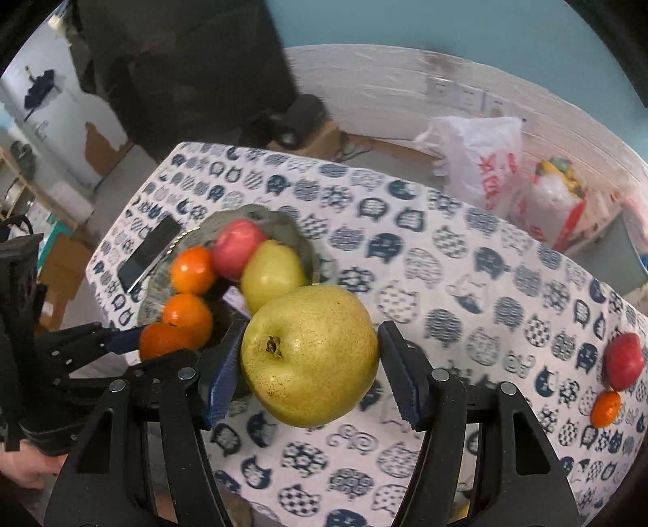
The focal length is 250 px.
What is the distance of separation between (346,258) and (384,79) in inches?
26.21

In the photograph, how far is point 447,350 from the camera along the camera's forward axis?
0.661ft

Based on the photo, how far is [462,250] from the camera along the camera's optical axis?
234 mm

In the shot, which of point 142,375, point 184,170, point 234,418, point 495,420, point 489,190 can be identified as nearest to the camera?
point 495,420

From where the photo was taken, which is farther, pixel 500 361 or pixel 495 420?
pixel 500 361

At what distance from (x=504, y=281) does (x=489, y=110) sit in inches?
22.75

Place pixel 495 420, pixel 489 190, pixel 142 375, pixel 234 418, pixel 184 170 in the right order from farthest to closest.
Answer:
pixel 489 190 → pixel 184 170 → pixel 234 418 → pixel 142 375 → pixel 495 420

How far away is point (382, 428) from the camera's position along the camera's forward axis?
0.599 ft

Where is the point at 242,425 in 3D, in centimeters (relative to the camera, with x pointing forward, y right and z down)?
(20.9, -7.2, 16.7)

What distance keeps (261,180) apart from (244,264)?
0.573 feet

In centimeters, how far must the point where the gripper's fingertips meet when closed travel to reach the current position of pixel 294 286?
9.8

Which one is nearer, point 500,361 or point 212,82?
point 500,361

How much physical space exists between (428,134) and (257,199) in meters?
0.482

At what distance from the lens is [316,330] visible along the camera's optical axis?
0.083 metres

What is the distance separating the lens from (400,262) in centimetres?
23.7

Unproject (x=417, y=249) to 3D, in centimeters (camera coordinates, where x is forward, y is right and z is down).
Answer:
(23.8, 10.6, -1.3)

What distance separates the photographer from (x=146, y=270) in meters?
0.357

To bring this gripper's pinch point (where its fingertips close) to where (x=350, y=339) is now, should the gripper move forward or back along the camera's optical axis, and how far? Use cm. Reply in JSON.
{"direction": "back", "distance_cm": 4.3}

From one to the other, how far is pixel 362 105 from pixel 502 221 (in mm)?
709

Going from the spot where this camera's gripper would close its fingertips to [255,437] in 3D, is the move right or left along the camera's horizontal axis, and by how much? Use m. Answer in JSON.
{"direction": "left", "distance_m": 0.057}

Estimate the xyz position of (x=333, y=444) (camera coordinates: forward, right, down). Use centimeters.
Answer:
(18.0, 1.8, 16.2)

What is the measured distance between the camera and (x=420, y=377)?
0.237ft

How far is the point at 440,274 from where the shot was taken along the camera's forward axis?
22.8cm

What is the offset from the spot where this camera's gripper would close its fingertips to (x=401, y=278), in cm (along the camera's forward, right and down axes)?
(10.2, 8.4, -2.1)

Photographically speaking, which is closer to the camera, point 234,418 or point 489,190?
point 234,418

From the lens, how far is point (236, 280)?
271 mm

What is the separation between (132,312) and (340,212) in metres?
0.351
